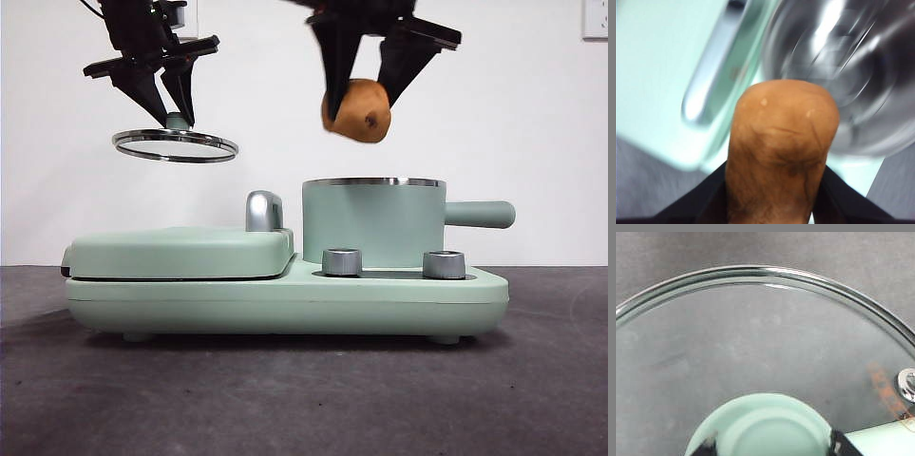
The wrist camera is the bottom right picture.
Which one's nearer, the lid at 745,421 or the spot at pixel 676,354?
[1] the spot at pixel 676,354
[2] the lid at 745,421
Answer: [2]
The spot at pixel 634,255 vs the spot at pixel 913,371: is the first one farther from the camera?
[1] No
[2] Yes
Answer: [2]
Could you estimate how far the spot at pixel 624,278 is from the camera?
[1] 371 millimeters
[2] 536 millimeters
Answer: [1]
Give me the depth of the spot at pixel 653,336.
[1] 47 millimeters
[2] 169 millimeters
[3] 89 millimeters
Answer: [2]
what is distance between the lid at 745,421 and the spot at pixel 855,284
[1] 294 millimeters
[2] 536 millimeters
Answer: [1]
